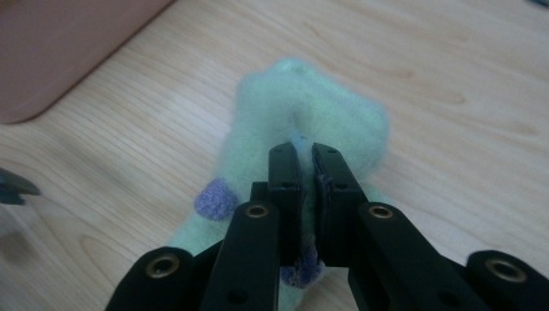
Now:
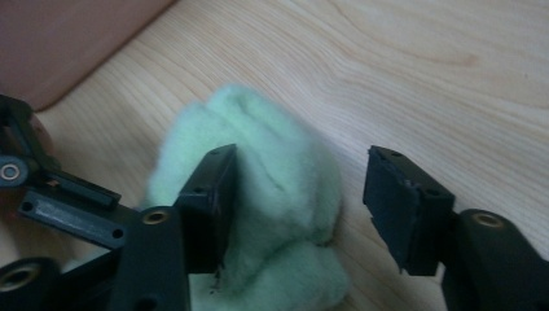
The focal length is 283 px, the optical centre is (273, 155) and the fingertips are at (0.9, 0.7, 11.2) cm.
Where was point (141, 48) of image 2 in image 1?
[134, 56]
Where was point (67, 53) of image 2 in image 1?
[64, 60]
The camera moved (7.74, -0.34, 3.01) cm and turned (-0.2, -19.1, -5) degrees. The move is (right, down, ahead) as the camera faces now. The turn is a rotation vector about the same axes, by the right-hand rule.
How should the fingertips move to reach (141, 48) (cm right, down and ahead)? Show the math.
In image 1: (134, 56)
Lens distortion: small
Without the rotation = (134, 56) rotated by (0.2, 19.1, 5) degrees = (246, 57)
Parallax in x = 246 - 141 = 105 px
Pixels from centre = 246 - 273 = -27 px
Depth = (focal length * move right - pixels from centre * move ahead) / parallax = (283 * 7.74 - (-27) * 3.01) / 105 = (2190.42 - (-81.27)) / 105 = 2271.69 / 105 = 21.6 cm
Right of the camera = (x - centre x) * depth / focal length = (141 - 273) * 21.6 / 283 = -10.1 cm
Down from the camera = (y - centre y) * depth / focal length = (48 - 155) * 21.6 / 283 = -8.2 cm
From the fingertips = (right, down, depth) - fingertips = (-10.1, -8.2, 21.6) - (0.9, 0.7, 11.2) = (-11.0, -8.9, 10.4) cm
Would the fingertips close on that exact spot? no
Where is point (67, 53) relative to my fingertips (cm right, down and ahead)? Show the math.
In image 1: (64, 60)
Lens distortion: small
Without the rotation = (64, 60) rotated by (0.2, 19.1, 5) degrees = (192, 62)
Parallax in x = 192 - 67 = 125 px
Pixels from centre = 192 - 273 = -81 px
Depth = (focal length * move right - pixels from centre * move ahead) / parallax = (283 * 7.74 - (-81) * 3.01) / 125 = (2190.42 - (-243.81)) / 125 = 2434.23 / 125 = 19.5 cm
Right of the camera: about -14.4 cm
Down from the camera: about -7.0 cm
From the fingertips = (right, down, depth) - fingertips = (-14.4, -7.0, 19.5) - (0.9, 0.7, 11.2) = (-15.3, -7.7, 8.3) cm
Would the fingertips close on that exact spot? no
